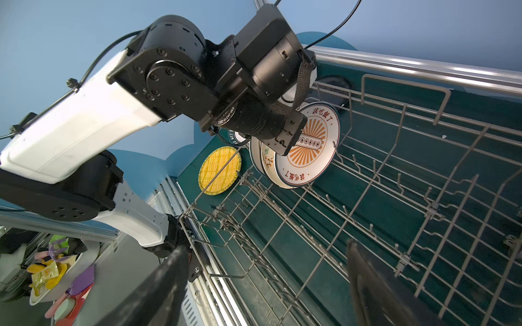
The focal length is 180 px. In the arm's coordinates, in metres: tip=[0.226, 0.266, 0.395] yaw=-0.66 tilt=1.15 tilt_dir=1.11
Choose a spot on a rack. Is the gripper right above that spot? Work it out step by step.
Rack: pixel (416, 190)
Going straight down, the gripper lands at: (334, 282)
Error right in the image ≈ 0.200 m
Error up in the image ≈ 0.144 m
Image right, in the arm's axes = (cos(yaw), sin(yaw)) = (cos(-0.66), sin(-0.66)) = (0.790, -0.613)
Image up, in the arm's axes = (-sin(yaw), cos(yaw)) = (0.613, 0.790)
Move = error right × image right + error up × image up = 0.200 × (0.790, -0.613) + 0.144 × (0.613, 0.790) = (0.246, -0.009) m
New position = tip + move = (0.226, 0.266) + (0.246, -0.009) = (0.472, 0.257) m
Length of the move = √(0.246² + (-0.009)²) = 0.246 m
Lined up (within 0.02 m)? 0.246 ≥ 0.02, so no
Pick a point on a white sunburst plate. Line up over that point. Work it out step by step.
White sunburst plate: pixel (298, 168)
Going straight down, the gripper lands at: (334, 282)
Error right in the image ≈ -0.019 m
Error up in the image ≈ 0.193 m
Image right, in the arm's axes = (cos(yaw), sin(yaw)) = (cos(-0.66), sin(-0.66)) = (0.790, -0.613)
Image up, in the arm's axes = (-sin(yaw), cos(yaw)) = (0.613, 0.790)
Move = error right × image right + error up × image up = -0.019 × (0.790, -0.613) + 0.193 × (0.613, 0.790) = (0.103, 0.164) m
New position = tip + move = (0.226, 0.266) + (0.103, 0.164) = (0.329, 0.430) m
Length of the move = √(0.103² + 0.164²) = 0.194 m
Lined up already (within 0.02 m)? 0.194 ≥ 0.02, so no
